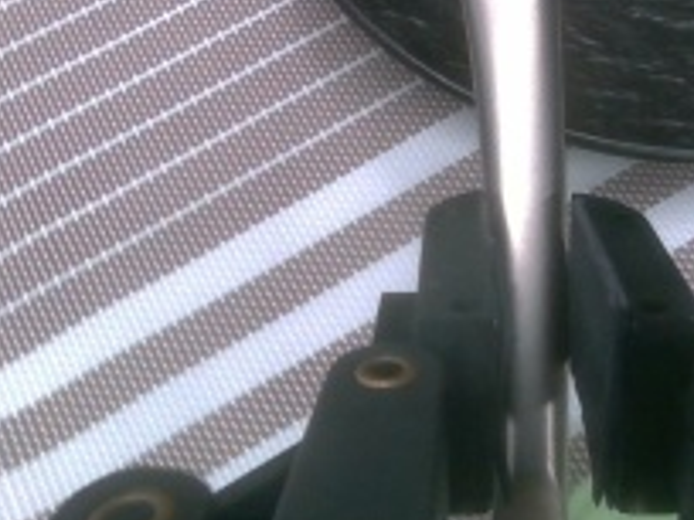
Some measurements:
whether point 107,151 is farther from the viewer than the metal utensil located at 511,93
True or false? true
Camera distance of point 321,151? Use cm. approx. 18.1 cm
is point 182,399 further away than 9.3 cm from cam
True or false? true
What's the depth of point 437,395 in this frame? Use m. approx. 0.069 m
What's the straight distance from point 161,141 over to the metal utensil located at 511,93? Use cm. approx. 11.6 cm
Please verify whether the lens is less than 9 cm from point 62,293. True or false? false
